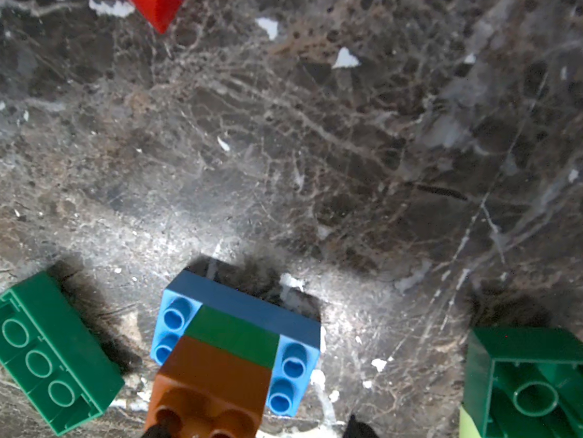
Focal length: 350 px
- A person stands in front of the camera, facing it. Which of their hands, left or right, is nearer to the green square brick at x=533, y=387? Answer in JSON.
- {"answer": "left"}
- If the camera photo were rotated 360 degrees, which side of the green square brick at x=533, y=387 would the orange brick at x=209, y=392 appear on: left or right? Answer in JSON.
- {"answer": "left"}
